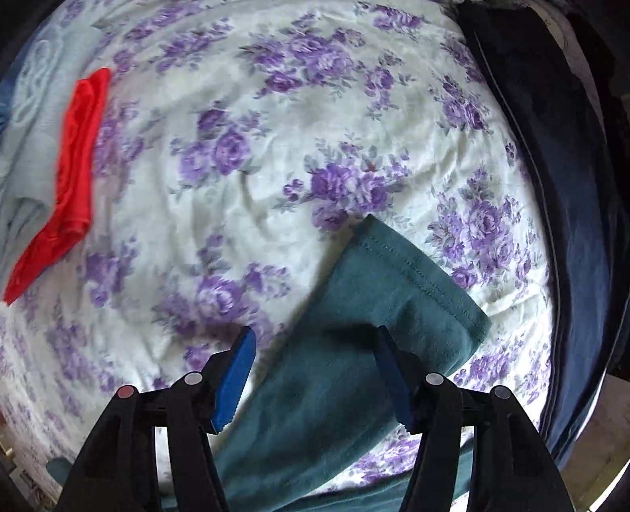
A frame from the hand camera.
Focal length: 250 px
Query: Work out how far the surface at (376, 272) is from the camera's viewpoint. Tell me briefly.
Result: 139 millimetres from the camera.
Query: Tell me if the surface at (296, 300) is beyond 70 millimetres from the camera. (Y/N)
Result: Y
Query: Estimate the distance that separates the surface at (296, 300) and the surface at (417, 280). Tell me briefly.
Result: Estimated: 74 millimetres.
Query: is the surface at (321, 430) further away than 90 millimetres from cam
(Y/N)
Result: Y
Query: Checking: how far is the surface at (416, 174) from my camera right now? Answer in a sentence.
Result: It's about 142 millimetres away.
